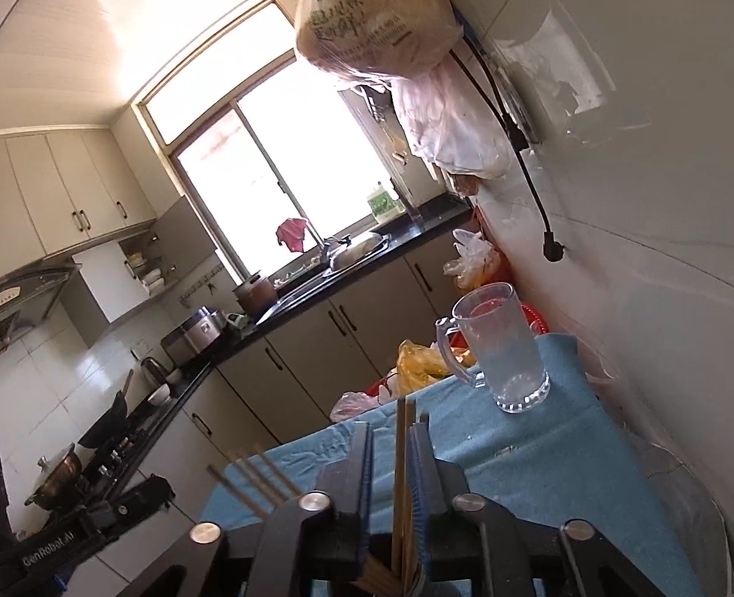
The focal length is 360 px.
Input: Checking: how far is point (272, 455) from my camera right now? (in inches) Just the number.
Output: 25.0
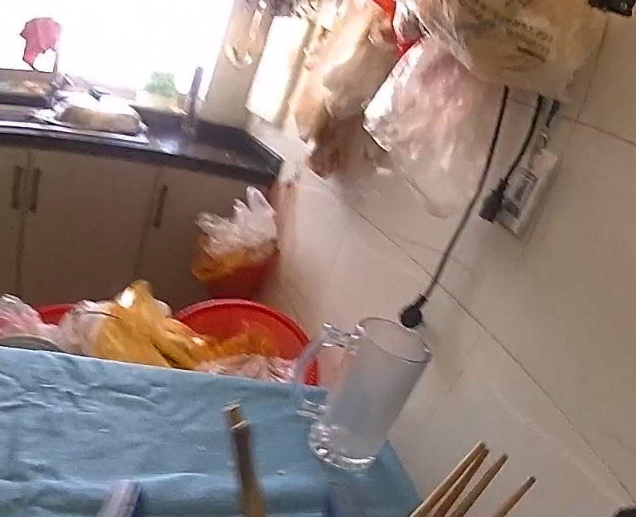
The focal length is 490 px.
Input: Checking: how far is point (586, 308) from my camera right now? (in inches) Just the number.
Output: 19.2
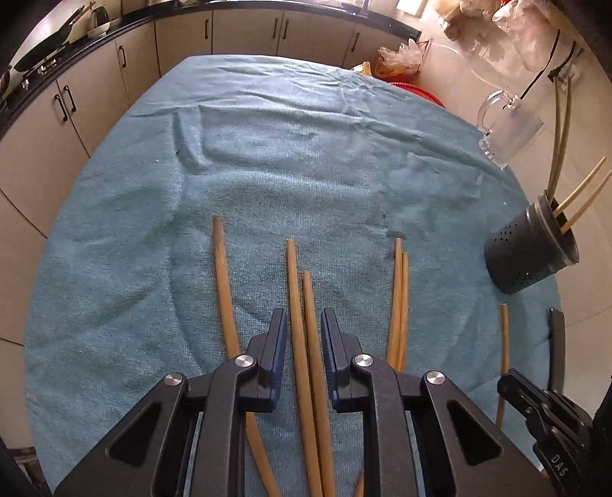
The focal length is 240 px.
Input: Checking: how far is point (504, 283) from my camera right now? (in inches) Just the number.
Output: 7.1
